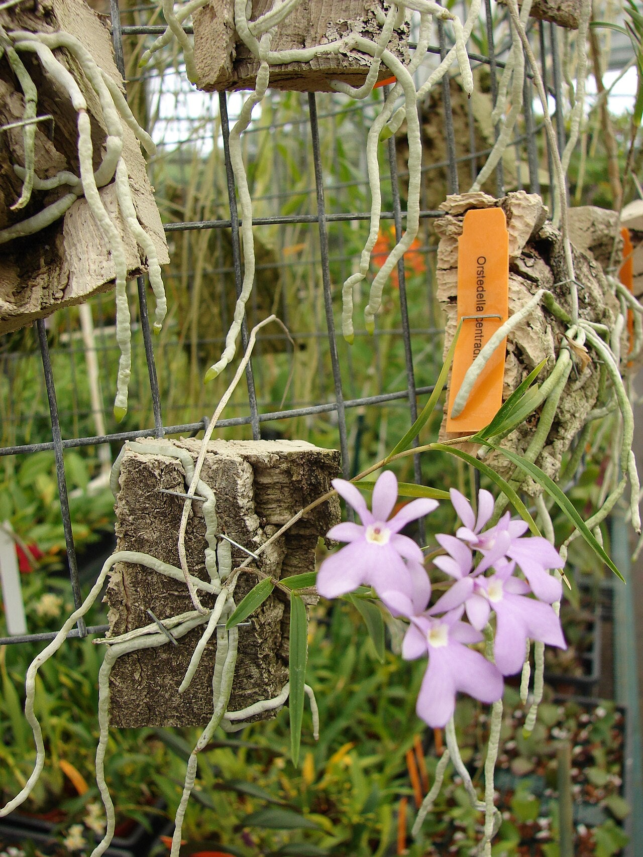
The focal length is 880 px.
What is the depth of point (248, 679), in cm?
23.4
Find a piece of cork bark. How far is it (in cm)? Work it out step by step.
Pixel: (537, 327)
Edges: (507, 196), (555, 478)
Size in the image = sqrt((555 - 507)**2 + (478 - 196)**2) = 286 px
Actual size ~ 8.5 cm
Distance = focal length * actual size / size in the image = 880 * 8.5 / 286 = 26.2 cm
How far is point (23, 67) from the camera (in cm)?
20.5
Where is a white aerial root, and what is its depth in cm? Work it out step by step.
Pixel: (431, 793)
Edges: (413, 836), (447, 750)
Size in the image = sqrt((447 - 413)**2 + (836 - 750)**2) = 92 px
Actual size ~ 2.5 cm
Distance = focal length * actual size / size in the image = 880 * 2.5 / 92 = 23.9 cm
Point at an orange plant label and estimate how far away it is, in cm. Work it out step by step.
Pixel: (481, 315)
Edges: (474, 430), (488, 208)
Size in the image = sqrt((488 - 474)**2 + (430 - 208)**2) = 222 px
Actual size ~ 6.3 cm
Distance = focal length * actual size / size in the image = 880 * 6.3 / 222 = 25.0 cm
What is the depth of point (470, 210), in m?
0.253
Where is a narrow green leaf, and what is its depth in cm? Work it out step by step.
Pixel: (297, 671)
Edges: (295, 765), (298, 596)
Size in the image = sqrt((298 - 295)**2 + (765 - 596)**2) = 169 px
Actual size ~ 4.0 cm
Distance = focal length * actual size / size in the image = 880 * 4.0 / 169 = 20.8 cm
